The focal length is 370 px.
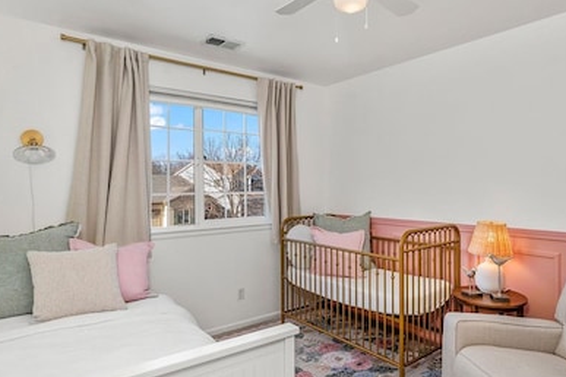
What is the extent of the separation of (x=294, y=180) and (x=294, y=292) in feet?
3.62

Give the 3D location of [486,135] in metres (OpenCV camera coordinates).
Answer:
(1.56, -0.41, 2.72)

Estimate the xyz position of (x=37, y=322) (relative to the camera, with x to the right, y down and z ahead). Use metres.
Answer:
(-1.23, 0.68, 1.95)

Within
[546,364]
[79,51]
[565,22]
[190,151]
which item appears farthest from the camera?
[190,151]

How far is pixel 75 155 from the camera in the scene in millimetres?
2738

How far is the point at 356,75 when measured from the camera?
3738mm

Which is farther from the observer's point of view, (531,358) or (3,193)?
(3,193)

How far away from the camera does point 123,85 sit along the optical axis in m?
2.86

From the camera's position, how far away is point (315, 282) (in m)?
3.08

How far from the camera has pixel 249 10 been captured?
238cm

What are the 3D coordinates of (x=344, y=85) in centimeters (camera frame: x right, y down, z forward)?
(68, -111, 394)

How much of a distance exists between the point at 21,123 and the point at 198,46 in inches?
52.8

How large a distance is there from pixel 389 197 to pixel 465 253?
86cm

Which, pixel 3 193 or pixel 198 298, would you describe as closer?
pixel 3 193

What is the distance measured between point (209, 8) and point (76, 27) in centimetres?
103

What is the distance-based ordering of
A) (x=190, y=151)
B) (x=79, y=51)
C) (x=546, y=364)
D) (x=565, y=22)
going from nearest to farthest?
(x=546, y=364) → (x=565, y=22) → (x=79, y=51) → (x=190, y=151)

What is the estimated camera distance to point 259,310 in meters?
3.60

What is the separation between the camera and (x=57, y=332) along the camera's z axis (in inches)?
70.5

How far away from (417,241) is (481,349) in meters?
1.16

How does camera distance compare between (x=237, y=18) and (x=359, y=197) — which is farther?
(x=359, y=197)

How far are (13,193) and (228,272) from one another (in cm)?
171

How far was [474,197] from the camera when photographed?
2.79 m

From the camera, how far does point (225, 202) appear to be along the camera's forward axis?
3570mm
